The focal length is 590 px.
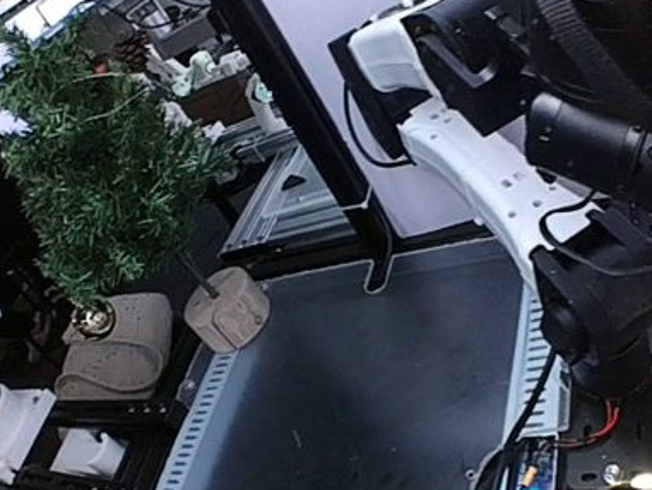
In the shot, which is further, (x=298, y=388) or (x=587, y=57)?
(x=298, y=388)

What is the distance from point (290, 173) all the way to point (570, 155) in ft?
2.434

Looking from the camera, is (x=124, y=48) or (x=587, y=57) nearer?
(x=587, y=57)

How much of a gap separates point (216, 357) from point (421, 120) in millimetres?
387

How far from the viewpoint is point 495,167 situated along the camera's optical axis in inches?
15.82

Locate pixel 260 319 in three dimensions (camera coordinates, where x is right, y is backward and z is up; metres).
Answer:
(-0.077, -0.682, -0.086)

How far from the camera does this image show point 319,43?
0.529m

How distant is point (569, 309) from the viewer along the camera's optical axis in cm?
31.8

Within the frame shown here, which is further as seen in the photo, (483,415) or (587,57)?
(483,415)

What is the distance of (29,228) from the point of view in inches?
97.47

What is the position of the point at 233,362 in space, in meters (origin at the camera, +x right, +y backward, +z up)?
(-0.108, -0.664, -0.133)

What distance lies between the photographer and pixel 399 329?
22.28 inches

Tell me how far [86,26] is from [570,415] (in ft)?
1.874

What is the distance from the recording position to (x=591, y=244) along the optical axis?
32.9 centimetres

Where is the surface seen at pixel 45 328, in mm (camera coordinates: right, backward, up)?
(-1274, -2436, -348)

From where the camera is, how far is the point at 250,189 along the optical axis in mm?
1063

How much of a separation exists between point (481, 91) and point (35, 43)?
463 millimetres

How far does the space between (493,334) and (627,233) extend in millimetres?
204

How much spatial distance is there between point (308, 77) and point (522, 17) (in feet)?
1.219

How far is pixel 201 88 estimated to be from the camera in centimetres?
106.0

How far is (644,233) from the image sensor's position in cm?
31.5

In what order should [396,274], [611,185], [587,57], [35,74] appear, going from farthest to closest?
[396,274] > [35,74] > [611,185] > [587,57]

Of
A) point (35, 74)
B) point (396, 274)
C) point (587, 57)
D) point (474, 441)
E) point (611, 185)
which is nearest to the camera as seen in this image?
point (587, 57)
